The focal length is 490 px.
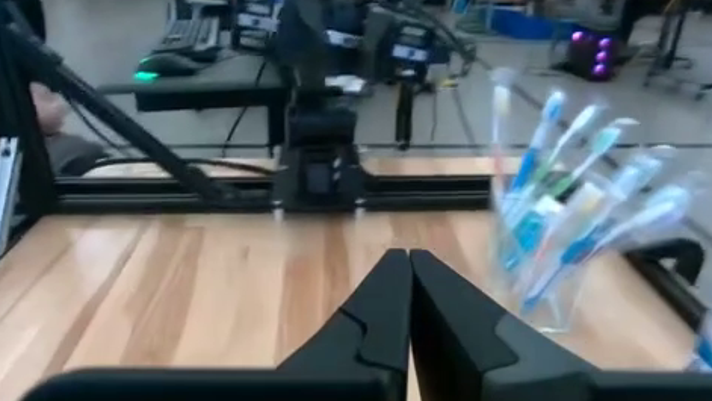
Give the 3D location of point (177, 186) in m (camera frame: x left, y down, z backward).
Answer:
(0.250, -0.019, -0.688)

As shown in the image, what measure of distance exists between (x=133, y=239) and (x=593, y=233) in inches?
19.96

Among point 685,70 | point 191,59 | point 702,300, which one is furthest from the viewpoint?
point 685,70

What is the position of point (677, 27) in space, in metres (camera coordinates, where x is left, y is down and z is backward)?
(-2.930, -1.568, -4.342)

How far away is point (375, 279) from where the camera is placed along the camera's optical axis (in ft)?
0.29

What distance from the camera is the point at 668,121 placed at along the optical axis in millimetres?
3715

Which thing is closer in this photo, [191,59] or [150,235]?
[150,235]

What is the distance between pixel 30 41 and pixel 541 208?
0.59m

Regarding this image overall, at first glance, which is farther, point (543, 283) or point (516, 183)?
point (516, 183)

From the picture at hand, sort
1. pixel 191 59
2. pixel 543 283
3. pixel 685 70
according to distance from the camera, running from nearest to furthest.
1. pixel 543 283
2. pixel 191 59
3. pixel 685 70

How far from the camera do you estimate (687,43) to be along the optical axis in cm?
472.0

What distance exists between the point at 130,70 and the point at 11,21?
0.50 metres

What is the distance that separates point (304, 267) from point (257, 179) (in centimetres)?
20.6

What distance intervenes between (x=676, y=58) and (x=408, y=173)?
16.472 ft

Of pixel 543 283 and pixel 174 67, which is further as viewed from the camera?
pixel 174 67

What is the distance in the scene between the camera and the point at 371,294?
8.1 centimetres

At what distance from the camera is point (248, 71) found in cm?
107.0

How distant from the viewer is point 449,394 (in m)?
0.07

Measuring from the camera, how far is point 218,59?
1.13 metres

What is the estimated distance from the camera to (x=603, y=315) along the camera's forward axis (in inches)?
19.53

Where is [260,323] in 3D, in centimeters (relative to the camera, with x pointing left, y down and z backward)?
(9.2, 11.8, -47.8)

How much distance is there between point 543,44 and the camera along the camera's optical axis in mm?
5368
